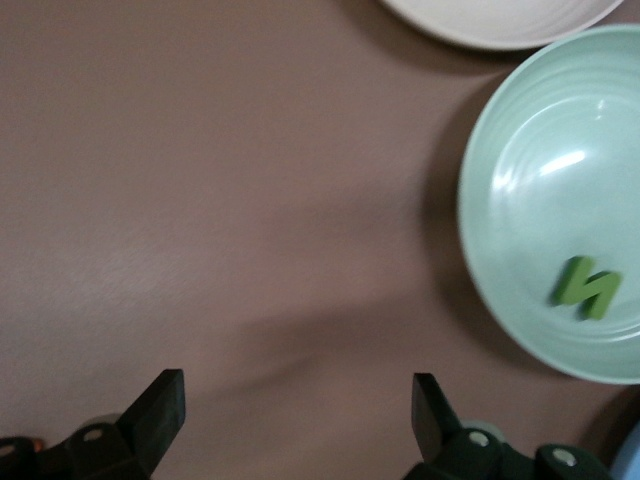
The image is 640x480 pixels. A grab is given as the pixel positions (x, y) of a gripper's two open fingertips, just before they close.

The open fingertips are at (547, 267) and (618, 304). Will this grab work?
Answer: Yes

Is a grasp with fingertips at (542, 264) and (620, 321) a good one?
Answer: Yes

